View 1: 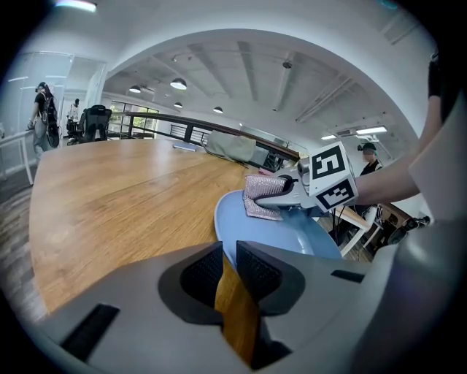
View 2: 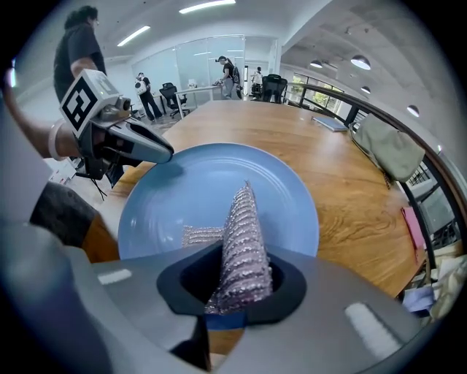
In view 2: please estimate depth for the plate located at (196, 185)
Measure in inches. The distance between the lens and the plate located at (196, 185) is 6.9 inches.
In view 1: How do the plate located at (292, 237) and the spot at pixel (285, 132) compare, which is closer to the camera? Of the plate located at (292, 237) and the spot at pixel (285, 132), the shallower in depth is the plate located at (292, 237).
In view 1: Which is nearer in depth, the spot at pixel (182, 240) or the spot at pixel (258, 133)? The nearer to the camera, of the spot at pixel (182, 240) and the spot at pixel (258, 133), is the spot at pixel (182, 240).
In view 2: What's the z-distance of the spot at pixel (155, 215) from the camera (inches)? From the lens, the spot at pixel (155, 215) is about 5.3 inches away.
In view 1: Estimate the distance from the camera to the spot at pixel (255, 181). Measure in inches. Seen from the camera, the spot at pixel (255, 181) lies at a depth of 8.9 inches.
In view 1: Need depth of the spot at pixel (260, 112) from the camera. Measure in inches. From where the picture was taken, the spot at pixel (260, 112) is about 178.3 inches away.
